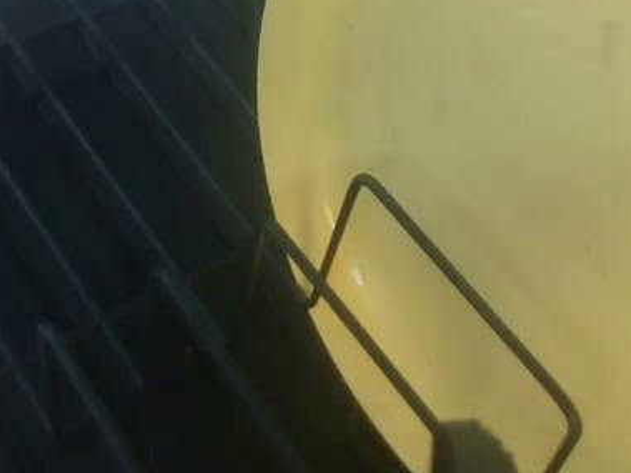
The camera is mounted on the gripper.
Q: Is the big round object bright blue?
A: No, it's pale yellow.
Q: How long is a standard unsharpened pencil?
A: A standard unsharpened pencil is about 19 cm (7.5 inches) long.
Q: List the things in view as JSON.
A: ["dish rack with wire bars", "pale yellow round plate-like object"]
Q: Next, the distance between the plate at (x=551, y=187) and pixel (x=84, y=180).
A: About 17.0 cm apart.
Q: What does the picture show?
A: A close-up of a dark wire rack beside a large, smooth, yellowish round object that looks like a plate.
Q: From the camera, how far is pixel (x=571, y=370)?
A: 24.6 cm from the camera.
